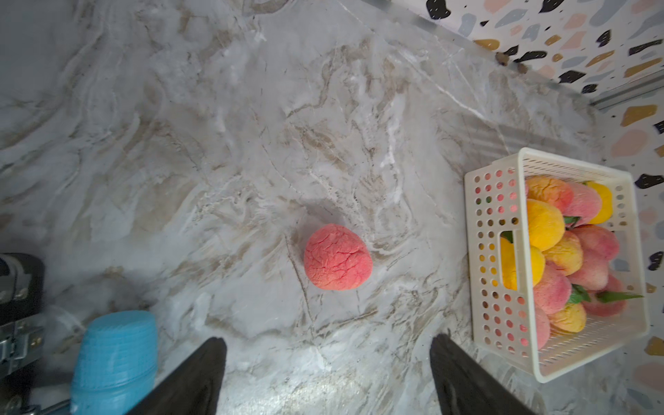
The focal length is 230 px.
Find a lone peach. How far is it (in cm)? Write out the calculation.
Position in the image: (338, 256)
Opposite edges: (308, 278), (363, 241)
Span in pixels = √((363 - 308)² + (278 - 241)²) = 66 px
Actual span ≈ 5.8 cm
Depth = focal length · actual span / span in pixels = 230 · 5.8 / 66 = 20.2 cm
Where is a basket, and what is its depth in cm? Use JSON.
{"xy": [495, 252], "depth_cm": 29.5}
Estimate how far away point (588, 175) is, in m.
0.378
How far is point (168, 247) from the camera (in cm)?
19.9
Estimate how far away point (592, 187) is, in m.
0.368
